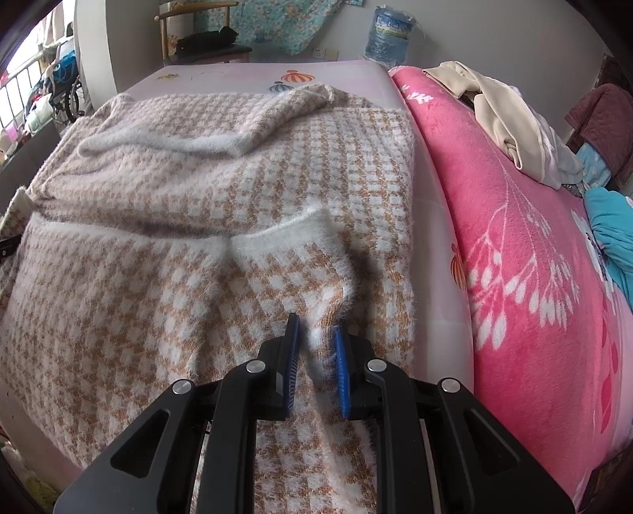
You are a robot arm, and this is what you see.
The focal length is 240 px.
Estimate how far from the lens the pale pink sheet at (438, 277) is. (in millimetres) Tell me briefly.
145 millimeters from the camera.
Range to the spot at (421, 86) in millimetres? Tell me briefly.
Somewhere near 326 millimeters.
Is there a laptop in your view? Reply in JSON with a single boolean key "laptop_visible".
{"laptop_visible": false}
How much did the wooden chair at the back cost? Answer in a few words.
Can't tell from the photo.
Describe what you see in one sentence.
Two black grippers with blue-edged tips are over a fuzzy brown-and-white checked garment spread on a pale pink surface, with a pink leaf-patterned blanket to the right and a chair and a large water bottle in the background.
